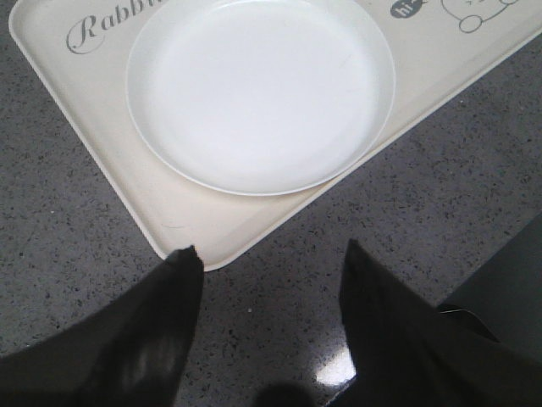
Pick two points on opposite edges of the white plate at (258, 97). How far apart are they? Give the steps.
Actual size ~ 18.4 cm
Edge pixels: (127, 97), (393, 97)
Apparent size = 393 - 127 = 266 px
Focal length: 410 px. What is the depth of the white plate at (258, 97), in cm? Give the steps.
Distance = focal length * actual size / apparent size = 410 * 18.4 / 266 = 28.4 cm
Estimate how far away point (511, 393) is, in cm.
6.0
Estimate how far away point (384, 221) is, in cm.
27.3
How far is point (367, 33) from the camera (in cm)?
30.9
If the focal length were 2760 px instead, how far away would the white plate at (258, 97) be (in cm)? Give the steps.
Distance = focal length * actual size / apparent size = 2760 * 18.4 / 266 = 190.9 cm
